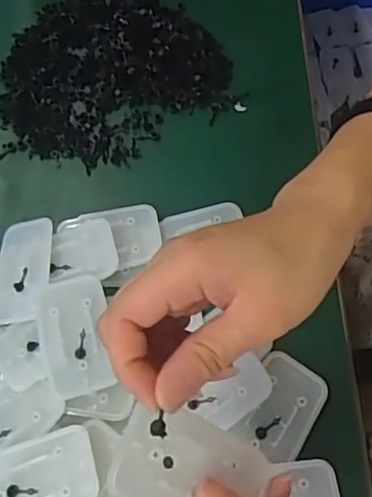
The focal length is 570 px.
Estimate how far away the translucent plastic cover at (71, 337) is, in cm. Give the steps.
Edges: (67, 279), (82, 395)
Actual size: about 7.2 cm
Size in pixels = sqrt((82 - 67)^2 + (395 - 279)^2) = 117 px
Distance = focal length * actual size / size in pixels = 570 * 7.2 / 117 = 35.1 cm
